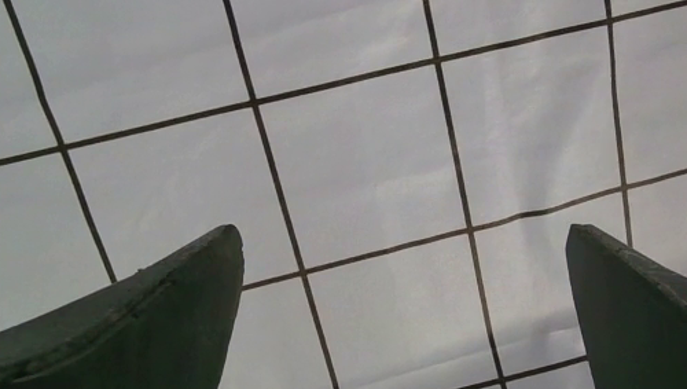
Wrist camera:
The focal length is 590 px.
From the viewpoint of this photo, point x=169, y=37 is 0.251 m away.
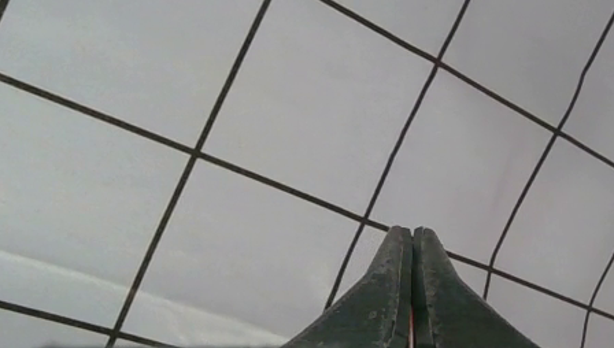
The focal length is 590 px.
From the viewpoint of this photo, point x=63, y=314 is 0.263 m away.
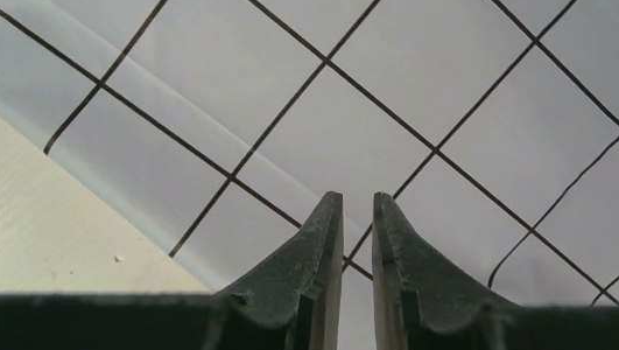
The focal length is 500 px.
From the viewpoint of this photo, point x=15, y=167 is 0.289 m away.
